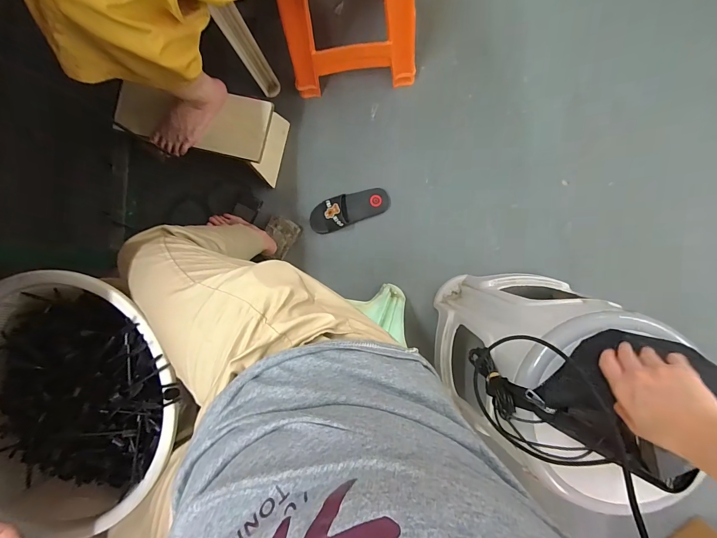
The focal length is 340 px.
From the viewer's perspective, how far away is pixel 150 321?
44.7 cm

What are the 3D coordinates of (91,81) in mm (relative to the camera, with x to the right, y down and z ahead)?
(-411, -288, 517)

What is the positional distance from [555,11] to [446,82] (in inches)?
13.26

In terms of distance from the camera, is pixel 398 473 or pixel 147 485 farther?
pixel 147 485

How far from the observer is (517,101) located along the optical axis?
3.176 feet

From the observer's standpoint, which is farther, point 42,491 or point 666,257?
point 666,257

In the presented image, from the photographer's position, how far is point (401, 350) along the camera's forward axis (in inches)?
14.20

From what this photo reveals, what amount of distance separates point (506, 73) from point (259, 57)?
697mm

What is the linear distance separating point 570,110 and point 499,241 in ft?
1.329

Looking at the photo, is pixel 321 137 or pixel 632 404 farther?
pixel 321 137

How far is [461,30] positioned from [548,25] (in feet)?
0.765

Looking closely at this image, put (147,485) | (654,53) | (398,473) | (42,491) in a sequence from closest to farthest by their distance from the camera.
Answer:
(398,473) < (147,485) < (42,491) < (654,53)

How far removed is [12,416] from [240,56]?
0.855 m

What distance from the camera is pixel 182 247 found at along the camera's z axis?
0.495 metres

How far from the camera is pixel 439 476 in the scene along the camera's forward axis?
0.553 feet

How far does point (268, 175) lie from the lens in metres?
0.960

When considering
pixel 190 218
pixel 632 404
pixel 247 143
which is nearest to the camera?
pixel 632 404

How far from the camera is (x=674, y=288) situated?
153.5 cm

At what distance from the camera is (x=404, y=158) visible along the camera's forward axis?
96.6 centimetres

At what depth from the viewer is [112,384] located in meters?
0.445

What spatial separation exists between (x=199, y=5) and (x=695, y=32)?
1886 millimetres

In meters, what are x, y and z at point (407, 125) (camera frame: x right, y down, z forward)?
(0.141, -0.415, 0.975)

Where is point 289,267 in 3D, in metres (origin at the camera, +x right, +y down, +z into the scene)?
(-0.084, -0.002, 0.414)
